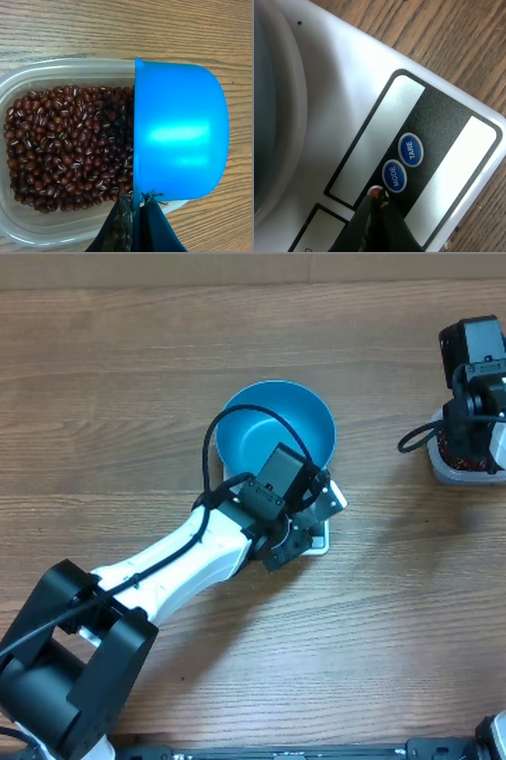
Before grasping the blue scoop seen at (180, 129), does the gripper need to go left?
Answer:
No
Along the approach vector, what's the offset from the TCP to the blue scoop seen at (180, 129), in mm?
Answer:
22 mm
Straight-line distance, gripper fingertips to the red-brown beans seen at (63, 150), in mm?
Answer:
88 mm
